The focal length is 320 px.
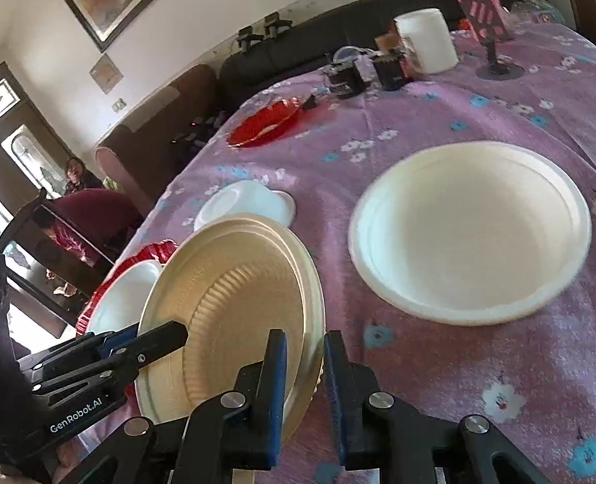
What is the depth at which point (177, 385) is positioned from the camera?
7.11 inches

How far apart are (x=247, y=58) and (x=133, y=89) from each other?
122.8 cm

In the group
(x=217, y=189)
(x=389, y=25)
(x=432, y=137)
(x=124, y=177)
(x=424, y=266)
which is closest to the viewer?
(x=424, y=266)

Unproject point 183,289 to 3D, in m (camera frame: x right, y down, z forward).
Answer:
(-0.080, 0.033, 0.208)

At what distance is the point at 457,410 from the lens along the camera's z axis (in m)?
0.138

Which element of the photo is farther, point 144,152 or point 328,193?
point 144,152

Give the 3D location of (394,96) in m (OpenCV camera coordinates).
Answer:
(0.149, -0.227, 0.437)

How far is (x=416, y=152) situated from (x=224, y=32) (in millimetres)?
1935

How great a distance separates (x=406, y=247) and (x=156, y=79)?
2.513 meters

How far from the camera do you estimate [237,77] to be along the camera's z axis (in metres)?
1.656

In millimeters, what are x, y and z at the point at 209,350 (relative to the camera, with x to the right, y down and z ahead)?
(-59, 72, 195)

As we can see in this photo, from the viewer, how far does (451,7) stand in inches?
40.52

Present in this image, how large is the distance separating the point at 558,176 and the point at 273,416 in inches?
8.15

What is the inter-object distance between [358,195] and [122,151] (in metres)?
1.408

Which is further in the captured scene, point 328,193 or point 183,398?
point 328,193

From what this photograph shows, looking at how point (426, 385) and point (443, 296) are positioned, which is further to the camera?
point (443, 296)

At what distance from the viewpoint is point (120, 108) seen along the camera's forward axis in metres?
2.312

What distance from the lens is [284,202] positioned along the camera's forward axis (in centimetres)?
36.0

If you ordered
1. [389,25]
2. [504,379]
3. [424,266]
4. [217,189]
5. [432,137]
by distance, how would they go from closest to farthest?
[504,379]
[424,266]
[432,137]
[217,189]
[389,25]

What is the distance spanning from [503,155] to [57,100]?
365.9 centimetres

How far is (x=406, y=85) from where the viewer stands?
0.442 metres

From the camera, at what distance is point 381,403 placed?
75mm

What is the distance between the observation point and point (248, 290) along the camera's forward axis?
0.197m
